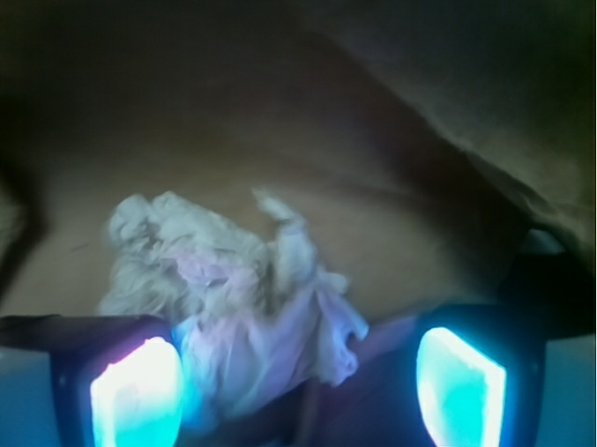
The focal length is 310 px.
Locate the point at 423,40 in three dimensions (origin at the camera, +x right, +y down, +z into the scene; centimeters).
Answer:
(4.9, -6.6, 10.4)

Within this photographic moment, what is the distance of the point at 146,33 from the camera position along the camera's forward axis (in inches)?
3.90

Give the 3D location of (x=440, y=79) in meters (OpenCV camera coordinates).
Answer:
(0.055, -0.052, 0.104)

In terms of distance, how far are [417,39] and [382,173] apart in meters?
0.051

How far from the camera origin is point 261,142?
100 millimetres

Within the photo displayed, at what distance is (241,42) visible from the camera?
0.332 ft

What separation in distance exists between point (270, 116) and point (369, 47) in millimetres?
43

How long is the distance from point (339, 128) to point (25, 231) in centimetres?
10.5

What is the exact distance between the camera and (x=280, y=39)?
10.2 centimetres

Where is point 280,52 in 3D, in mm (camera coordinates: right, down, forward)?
(-1, -59, 102)

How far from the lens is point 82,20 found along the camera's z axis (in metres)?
0.097

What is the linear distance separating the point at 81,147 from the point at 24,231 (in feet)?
0.104

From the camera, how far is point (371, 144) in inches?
3.99

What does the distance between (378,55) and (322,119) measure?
31mm

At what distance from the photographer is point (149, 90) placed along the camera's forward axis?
0.098m

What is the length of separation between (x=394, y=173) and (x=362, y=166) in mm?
11

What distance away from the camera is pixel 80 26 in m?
0.096

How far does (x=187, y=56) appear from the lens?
0.327 ft
